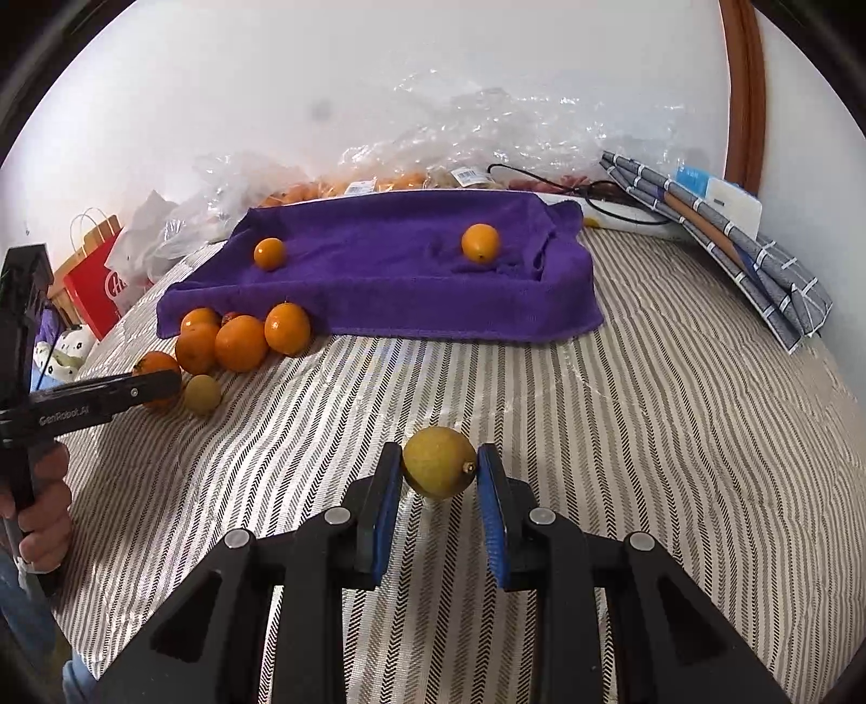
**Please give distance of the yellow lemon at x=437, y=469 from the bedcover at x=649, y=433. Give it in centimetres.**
Around 11.6 centimeters, point to point.

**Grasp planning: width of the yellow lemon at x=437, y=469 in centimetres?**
Looks like 2.4 centimeters.

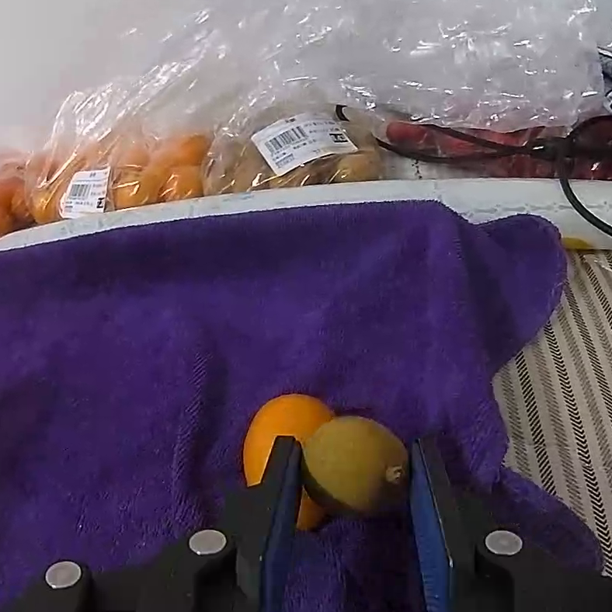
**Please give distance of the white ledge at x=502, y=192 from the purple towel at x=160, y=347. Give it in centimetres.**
Around 17.3 centimeters, point to point.

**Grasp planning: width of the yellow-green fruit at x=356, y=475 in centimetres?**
Looks like 2.3 centimeters.

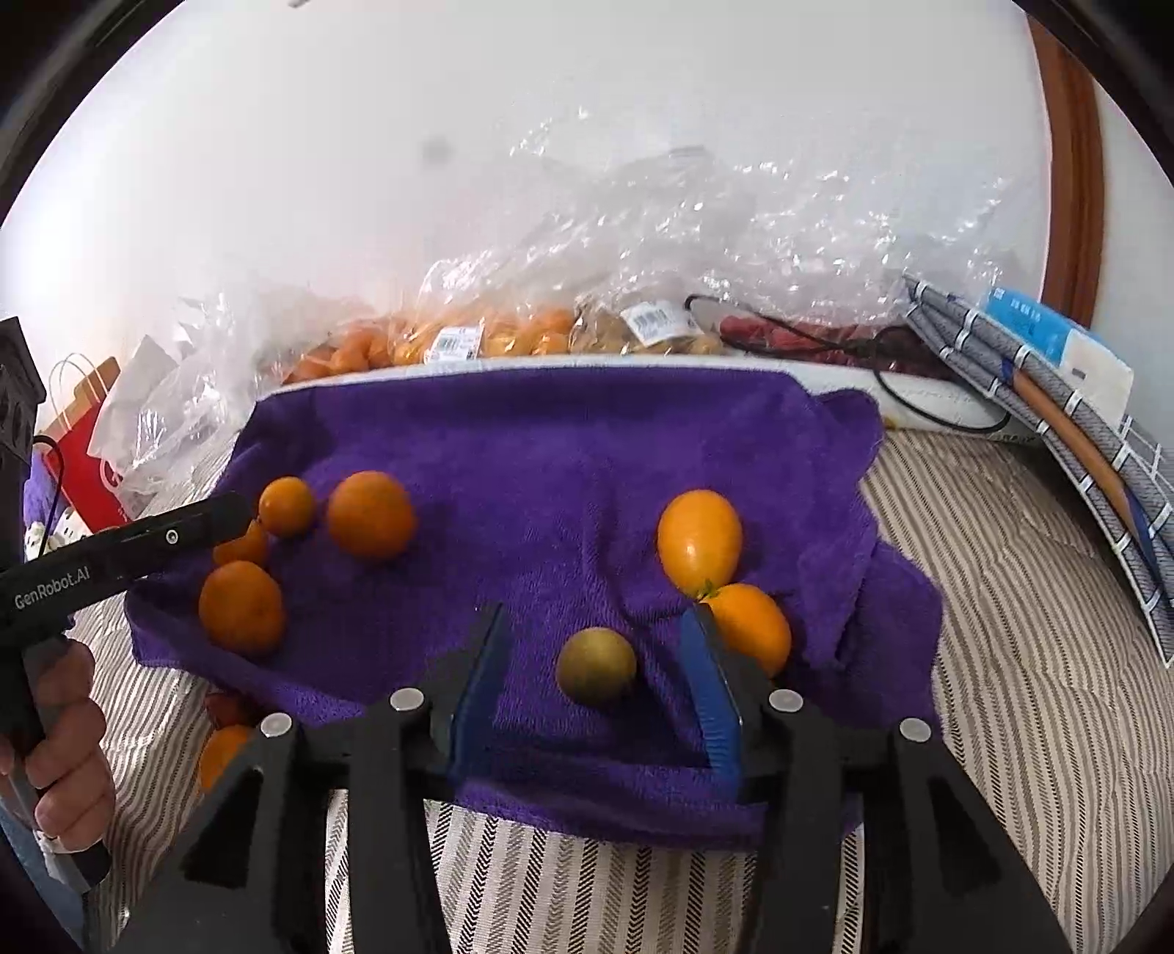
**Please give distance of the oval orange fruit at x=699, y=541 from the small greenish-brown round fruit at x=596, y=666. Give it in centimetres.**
Around 5.5 centimeters, point to point.

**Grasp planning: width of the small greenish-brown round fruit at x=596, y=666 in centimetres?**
Looks like 2.5 centimeters.

